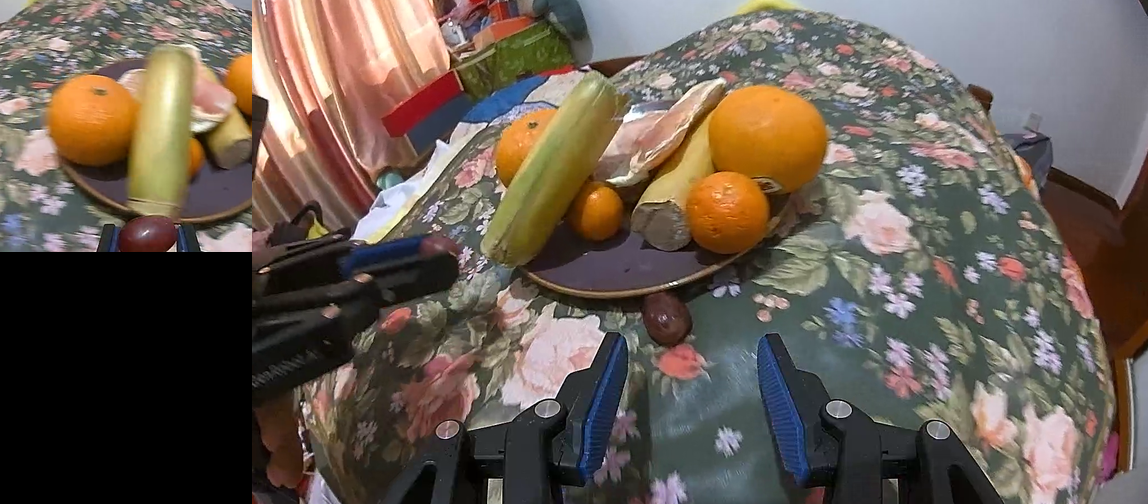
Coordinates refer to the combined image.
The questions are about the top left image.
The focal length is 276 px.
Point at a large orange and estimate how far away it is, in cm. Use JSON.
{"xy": [92, 119], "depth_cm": 16.4}
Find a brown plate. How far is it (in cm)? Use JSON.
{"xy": [220, 187], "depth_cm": 20.3}
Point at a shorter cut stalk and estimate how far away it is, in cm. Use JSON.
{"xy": [229, 139], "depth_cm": 19.7}
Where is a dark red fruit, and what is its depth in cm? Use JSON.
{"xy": [148, 238], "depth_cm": 11.4}
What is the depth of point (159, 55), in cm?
17.1
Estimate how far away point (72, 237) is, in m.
0.166
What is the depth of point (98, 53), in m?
0.378
